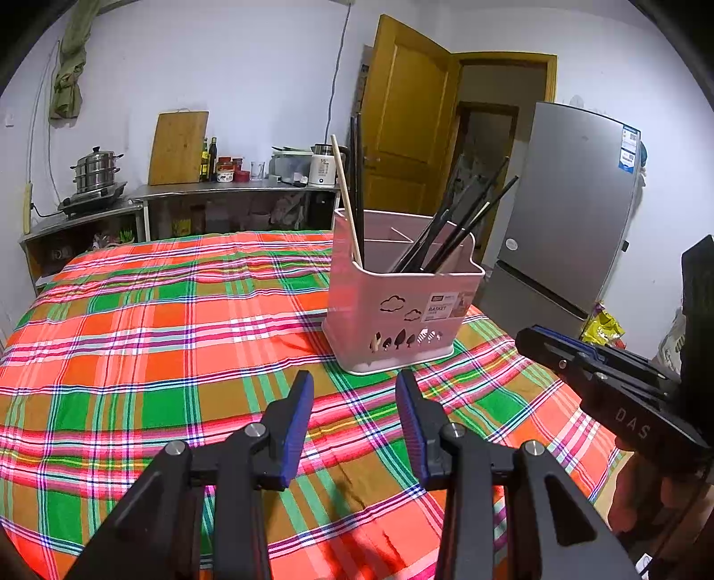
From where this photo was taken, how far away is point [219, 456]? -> 6.2 centimetres.
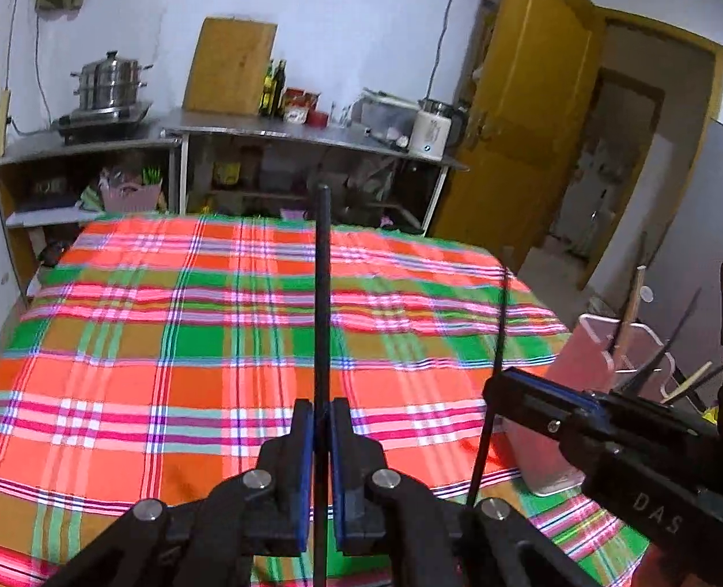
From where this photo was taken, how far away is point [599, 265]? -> 265.5 centimetres.
